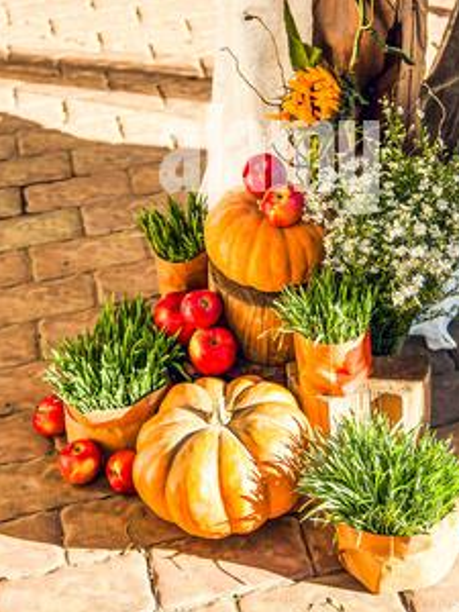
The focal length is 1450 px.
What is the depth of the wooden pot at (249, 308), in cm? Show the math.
Edges: (210, 264), (259, 365)
True size ≈ 35.6 cm
Apparent size = √((259 - 210)² + (365 - 264)²) = 112 px
Distance from the camera = focal length × true size / apparent size = 1450 × 35.6 / 112 = 460.9 cm
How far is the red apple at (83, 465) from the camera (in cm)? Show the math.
Edges: (80, 439), (80, 486)
True size ≈ 14.1 cm
Apparent size = 486 - 439 = 47 px
Distance from the camera = focal length × true size / apparent size = 1450 × 14.1 / 47 = 435.0 cm
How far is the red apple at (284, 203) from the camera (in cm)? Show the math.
Edges: (260, 206), (304, 206)
True size ≈ 13.6 cm
Apparent size = 304 - 260 = 44 px
Distance from the camera = focal length × true size / apparent size = 1450 × 13.6 / 44 = 448.2 cm
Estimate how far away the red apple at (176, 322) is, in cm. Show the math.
Edges: (167, 296), (186, 344)
True size ≈ 16.8 cm
Apparent size = √((186 - 167)² + (344 - 296)²) = 52 px
Distance from the camera = focal length × true size / apparent size = 1450 × 16.8 / 52 = 468.5 cm
